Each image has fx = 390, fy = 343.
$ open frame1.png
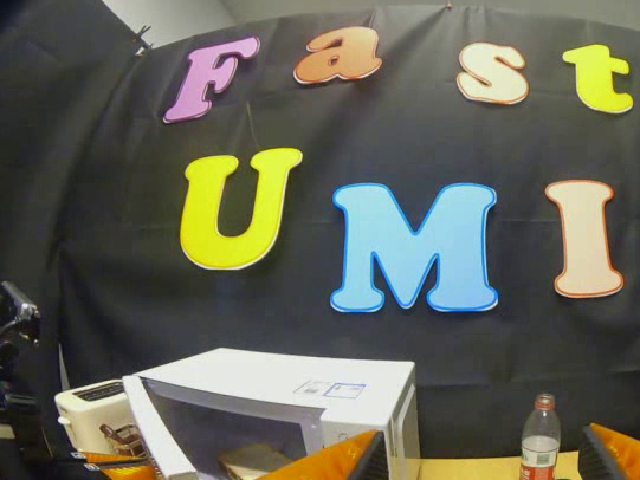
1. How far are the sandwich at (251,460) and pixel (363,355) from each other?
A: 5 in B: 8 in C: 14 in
C
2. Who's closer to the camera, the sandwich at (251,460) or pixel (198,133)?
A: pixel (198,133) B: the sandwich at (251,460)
B
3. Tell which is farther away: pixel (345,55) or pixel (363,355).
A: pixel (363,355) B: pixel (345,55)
B
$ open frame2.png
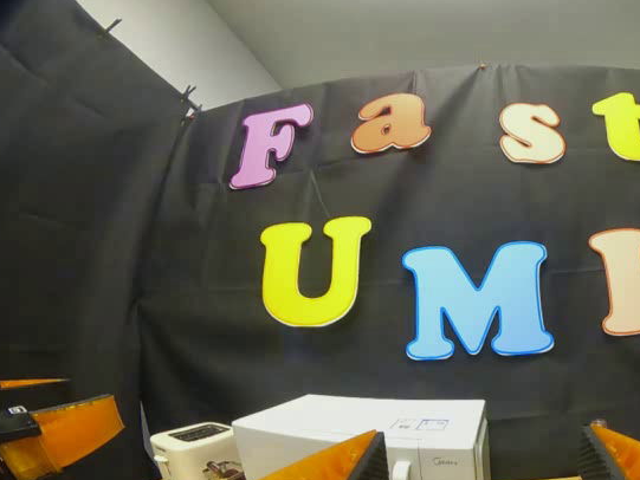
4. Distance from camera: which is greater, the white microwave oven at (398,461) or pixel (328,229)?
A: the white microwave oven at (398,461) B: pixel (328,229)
B
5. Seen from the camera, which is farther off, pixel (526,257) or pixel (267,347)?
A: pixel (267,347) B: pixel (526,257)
A
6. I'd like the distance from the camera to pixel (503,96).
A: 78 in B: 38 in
B
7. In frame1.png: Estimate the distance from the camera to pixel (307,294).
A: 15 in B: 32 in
B
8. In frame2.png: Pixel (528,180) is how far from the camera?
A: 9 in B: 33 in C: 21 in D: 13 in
B
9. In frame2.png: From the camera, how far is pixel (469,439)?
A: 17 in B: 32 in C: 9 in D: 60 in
A
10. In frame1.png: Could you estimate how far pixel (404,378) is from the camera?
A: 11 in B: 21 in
B
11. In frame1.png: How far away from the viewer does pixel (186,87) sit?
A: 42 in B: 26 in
A
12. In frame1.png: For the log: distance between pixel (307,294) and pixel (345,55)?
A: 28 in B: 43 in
A
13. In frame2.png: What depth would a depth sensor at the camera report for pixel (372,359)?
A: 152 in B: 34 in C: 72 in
B
